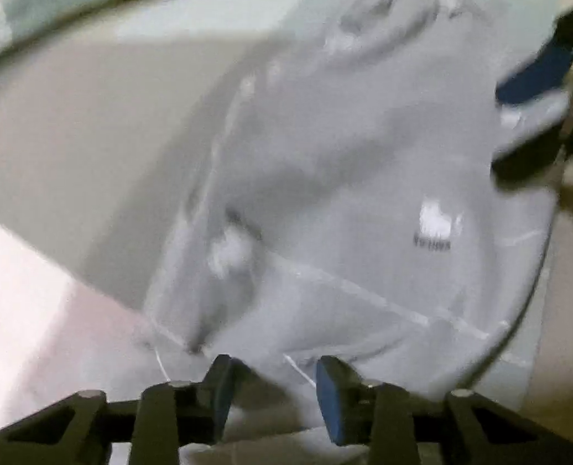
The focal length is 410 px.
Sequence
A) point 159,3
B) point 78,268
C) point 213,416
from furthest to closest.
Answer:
point 159,3 > point 78,268 > point 213,416

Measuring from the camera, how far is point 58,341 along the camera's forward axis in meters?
0.21

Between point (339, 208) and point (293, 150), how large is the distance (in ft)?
0.14

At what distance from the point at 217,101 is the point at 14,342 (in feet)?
0.70

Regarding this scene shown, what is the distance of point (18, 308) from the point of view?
0.760 feet

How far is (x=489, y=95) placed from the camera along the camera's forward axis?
8.80 inches

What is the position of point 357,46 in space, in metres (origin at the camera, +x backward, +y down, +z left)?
(-0.264, -0.130, -0.049)

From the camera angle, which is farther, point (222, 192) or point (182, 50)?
point (182, 50)

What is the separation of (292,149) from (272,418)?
5.36 inches

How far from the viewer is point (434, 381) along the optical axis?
0.477 ft

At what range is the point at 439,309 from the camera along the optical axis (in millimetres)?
162

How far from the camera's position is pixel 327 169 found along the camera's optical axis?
0.21 meters

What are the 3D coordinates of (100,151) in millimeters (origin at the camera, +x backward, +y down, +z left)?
(-292, -65, 142)

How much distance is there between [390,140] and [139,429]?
0.19 meters

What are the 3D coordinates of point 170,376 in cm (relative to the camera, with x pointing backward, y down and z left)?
(-17.4, 6.4, 5.2)

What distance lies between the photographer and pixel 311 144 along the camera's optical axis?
0.725ft

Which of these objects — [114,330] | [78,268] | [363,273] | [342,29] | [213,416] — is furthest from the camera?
[342,29]

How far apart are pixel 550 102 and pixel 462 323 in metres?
0.15

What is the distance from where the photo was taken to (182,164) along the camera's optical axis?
0.25 metres

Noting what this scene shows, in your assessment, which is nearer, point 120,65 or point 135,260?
point 135,260

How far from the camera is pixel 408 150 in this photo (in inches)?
8.35

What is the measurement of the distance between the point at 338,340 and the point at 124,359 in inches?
4.12

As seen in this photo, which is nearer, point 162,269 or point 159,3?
point 162,269
